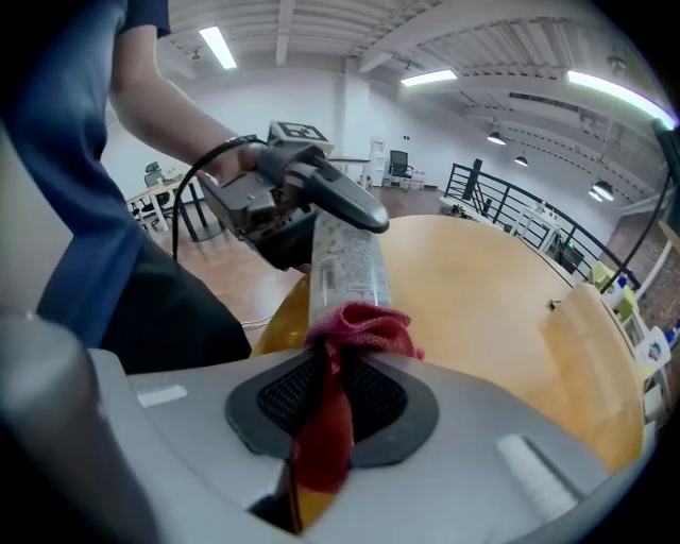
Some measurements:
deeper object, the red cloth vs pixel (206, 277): Pixel (206, 277).
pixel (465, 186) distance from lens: 289.4cm.
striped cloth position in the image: Striped cloth not found.
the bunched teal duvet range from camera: Not visible.
